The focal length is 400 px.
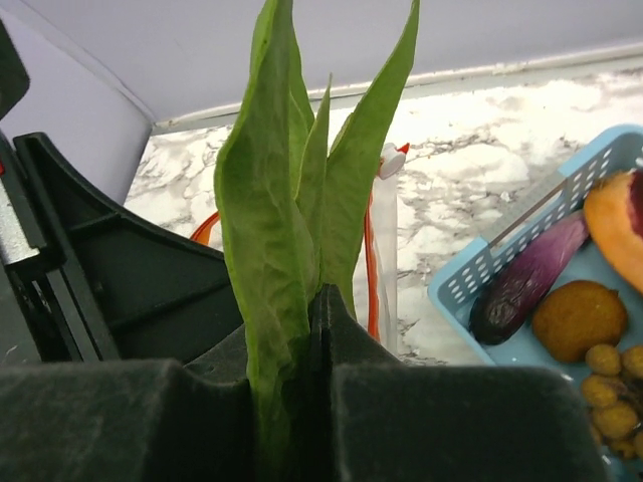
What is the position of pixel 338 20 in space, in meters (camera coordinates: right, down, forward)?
(0.018, -0.266, 0.469)

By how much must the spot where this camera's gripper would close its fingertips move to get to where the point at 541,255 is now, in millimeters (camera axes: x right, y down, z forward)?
(193, -7, 187)

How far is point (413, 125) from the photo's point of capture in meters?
0.488

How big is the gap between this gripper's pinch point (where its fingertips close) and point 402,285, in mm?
284

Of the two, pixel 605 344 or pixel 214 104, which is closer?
pixel 605 344

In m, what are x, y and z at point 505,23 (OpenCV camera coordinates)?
(0.201, -0.241, 0.430)

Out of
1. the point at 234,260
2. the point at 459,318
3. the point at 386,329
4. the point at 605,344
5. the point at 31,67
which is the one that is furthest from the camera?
the point at 31,67

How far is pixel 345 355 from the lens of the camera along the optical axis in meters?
0.081

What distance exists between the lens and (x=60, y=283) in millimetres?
126

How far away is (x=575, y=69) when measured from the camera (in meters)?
0.429

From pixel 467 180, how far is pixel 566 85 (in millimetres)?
148

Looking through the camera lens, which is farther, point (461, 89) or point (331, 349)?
point (461, 89)

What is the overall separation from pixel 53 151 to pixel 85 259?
0.134 ft

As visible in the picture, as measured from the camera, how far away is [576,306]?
0.305 meters

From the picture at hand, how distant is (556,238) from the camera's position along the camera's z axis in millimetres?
340

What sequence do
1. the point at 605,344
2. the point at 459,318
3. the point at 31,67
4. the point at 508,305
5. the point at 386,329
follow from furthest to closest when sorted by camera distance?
the point at 31,67
the point at 386,329
the point at 459,318
the point at 508,305
the point at 605,344

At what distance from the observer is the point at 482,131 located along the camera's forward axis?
44.6 centimetres

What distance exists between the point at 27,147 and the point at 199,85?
54.8 cm

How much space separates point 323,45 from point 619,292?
42.8cm

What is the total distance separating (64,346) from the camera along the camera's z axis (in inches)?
4.88

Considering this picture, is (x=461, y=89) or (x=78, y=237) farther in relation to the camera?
(x=461, y=89)

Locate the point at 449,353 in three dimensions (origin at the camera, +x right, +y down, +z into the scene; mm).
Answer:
(119, 105, 373)

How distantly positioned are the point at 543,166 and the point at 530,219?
0.316 feet

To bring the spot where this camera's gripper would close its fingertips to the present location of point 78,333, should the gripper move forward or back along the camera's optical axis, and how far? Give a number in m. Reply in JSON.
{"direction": "back", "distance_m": 0.026}

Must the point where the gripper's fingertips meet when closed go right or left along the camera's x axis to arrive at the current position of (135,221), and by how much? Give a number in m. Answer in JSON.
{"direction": "left", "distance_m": 0.064}

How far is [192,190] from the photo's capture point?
2.003ft
